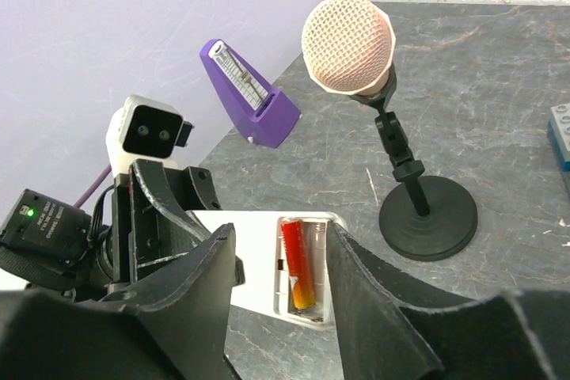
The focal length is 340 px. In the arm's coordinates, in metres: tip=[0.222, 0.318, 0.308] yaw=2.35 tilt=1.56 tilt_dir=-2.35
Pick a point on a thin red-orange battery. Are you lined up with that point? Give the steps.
Thin red-orange battery: at (293, 225)
Going straight down, the gripper lands at: (296, 246)
Error right in the image ≈ 0.001 m
Error up in the image ≈ 0.008 m
Image right, in the arm's axes = (cos(yaw), sin(yaw)) = (cos(2.35), sin(2.35)) = (-0.703, 0.711)
Image up, in the arm's axes = (-sin(yaw), cos(yaw)) = (-0.711, -0.703)
Move = error right × image right + error up × image up = 0.001 × (-0.703, 0.711) + 0.008 × (-0.711, -0.703) = (-0.006, -0.005) m
Target = tip + move = (0.222, 0.318) + (-0.006, -0.005) = (0.216, 0.313) m
Length of the move = √((-0.006)² + (-0.005)²) = 0.008 m
Lined up (within 0.02 m)? 0.008 < 0.02, so yes
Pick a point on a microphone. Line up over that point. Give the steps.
Microphone: at (428, 215)
Going straight down, the gripper lands at: (296, 246)
Error right in the image ≈ 0.057 m
Error up in the image ≈ 0.152 m
Image right, in the arm's axes = (cos(yaw), sin(yaw)) = (cos(2.35), sin(2.35)) = (-0.703, 0.711)
Image up, in the arm's axes = (-sin(yaw), cos(yaw)) = (-0.711, -0.703)
Move = error right × image right + error up × image up = 0.057 × (-0.703, 0.711) + 0.152 × (-0.711, -0.703) = (-0.148, -0.066) m
Target = tip + move = (0.222, 0.318) + (-0.148, -0.066) = (0.074, 0.252) m
Length of the move = √((-0.148)² + (-0.066)²) = 0.162 m
Already lined up (within 0.02 m)? 0.162 ≥ 0.02, so no
